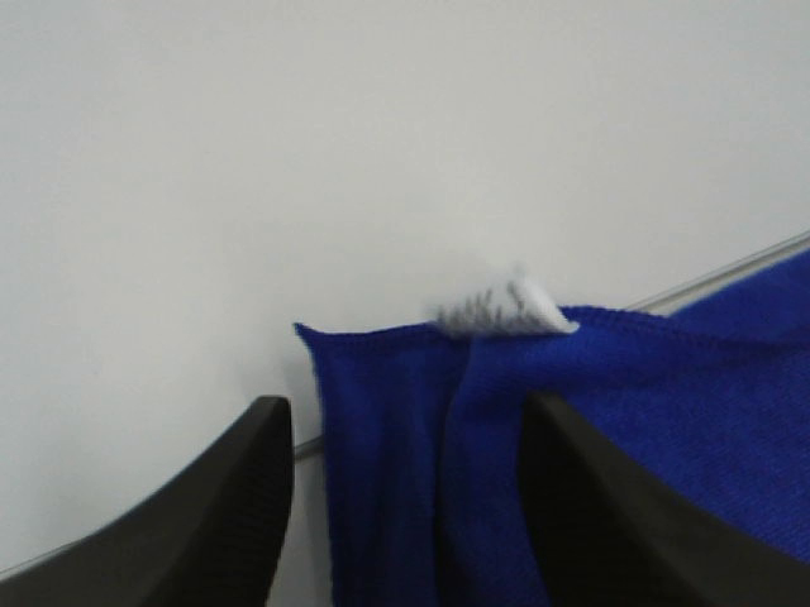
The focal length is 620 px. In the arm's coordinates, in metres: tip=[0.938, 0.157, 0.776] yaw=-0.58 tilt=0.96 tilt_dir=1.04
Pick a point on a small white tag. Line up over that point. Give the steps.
Small white tag: at (513, 309)
Where the gripper would land: (409, 501)
Error right in the picture: about 0.031 m
Error up in the picture: about 0.054 m
Picture right, in the arm's axes = (cos(yaw), sin(yaw)) = (cos(-0.58), sin(-0.58)) = (0.836, -0.548)
Picture up, in the arm's axes = (-sin(yaw), cos(yaw)) = (0.548, 0.836)
Move = error right * picture right + error up * picture up = 0.031 * (0.836, -0.548) + 0.054 * (0.548, 0.836) = (0.056, 0.028) m
Target = tip + move = (0.938, 0.157) + (0.056, 0.028) = (0.994, 0.185) m
Length of the move = sqrt(0.056^2 + 0.028^2) = 0.063 m
Lined up before moving (within 0.02 m)? 0.063 >= 0.02, so no
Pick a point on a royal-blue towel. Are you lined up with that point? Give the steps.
Royal-blue towel: at (699, 391)
Where the gripper would land: (409, 501)
Error right in the picture: about 0.082 m
Error up in the picture: about 0.031 m
Picture right, in the arm's axes = (cos(yaw), sin(yaw)) = (cos(-0.58), sin(-0.58)) = (0.836, -0.548)
Picture up, in the arm's axes = (-sin(yaw), cos(yaw)) = (0.548, 0.836)
Move = error right * picture right + error up * picture up = 0.082 * (0.836, -0.548) + 0.031 * (0.548, 0.836) = (0.086, -0.019) m
Target = tip + move = (0.938, 0.157) + (0.086, -0.019) = (1.024, 0.138) m
Length of the move = sqrt(0.086^2 + (-0.019)^2) = 0.088 m
Lined up (within 0.02 m)? 0.088 >= 0.02, so no
